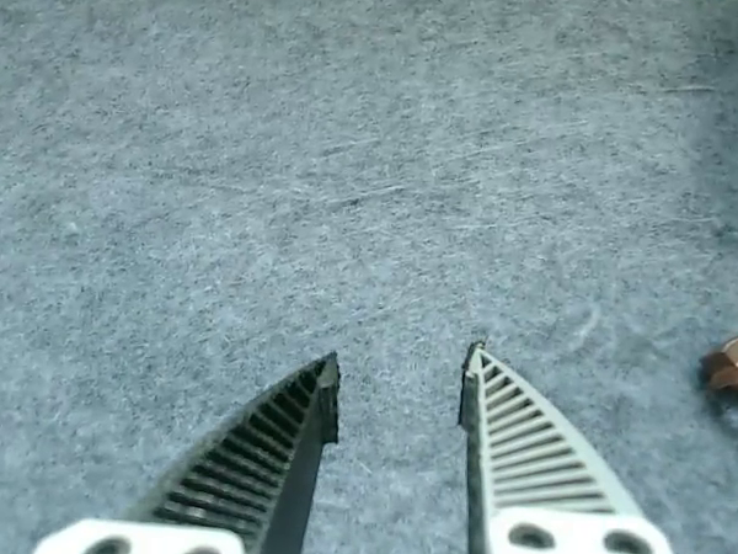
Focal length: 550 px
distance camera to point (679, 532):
15 cm.
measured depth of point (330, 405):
12 cm.
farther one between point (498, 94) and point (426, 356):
Point (498, 94).
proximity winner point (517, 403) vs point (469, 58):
Point (517, 403).
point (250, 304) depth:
20 cm.
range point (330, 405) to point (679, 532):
11 cm.
